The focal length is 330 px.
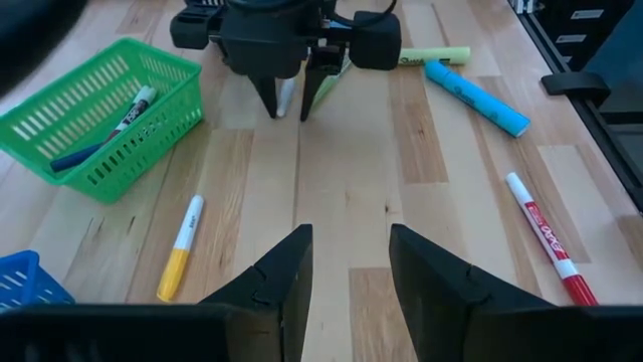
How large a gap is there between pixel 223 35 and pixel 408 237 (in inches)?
7.30

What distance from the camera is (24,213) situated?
28.4 centimetres

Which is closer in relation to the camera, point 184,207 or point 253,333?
point 253,333

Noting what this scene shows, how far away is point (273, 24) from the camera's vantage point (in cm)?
21.3

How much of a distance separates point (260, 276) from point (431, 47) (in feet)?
1.282

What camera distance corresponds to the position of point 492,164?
287 mm

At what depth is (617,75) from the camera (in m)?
0.601

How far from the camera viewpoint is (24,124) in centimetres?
28.5

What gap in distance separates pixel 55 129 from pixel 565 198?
0.459m

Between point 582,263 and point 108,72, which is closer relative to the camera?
point 582,263

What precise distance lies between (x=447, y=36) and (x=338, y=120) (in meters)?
0.193

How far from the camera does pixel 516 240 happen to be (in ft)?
0.808

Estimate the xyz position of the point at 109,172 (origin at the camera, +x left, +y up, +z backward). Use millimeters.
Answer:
(176, 10, -265)

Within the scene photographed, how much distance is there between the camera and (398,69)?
1.199 feet

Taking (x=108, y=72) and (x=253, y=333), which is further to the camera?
(x=108, y=72)

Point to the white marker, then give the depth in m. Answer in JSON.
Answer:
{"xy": [288, 96], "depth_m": 0.350}

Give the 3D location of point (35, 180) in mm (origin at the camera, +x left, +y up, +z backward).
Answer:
(273, 4, -305)

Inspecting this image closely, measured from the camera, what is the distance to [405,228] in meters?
0.101
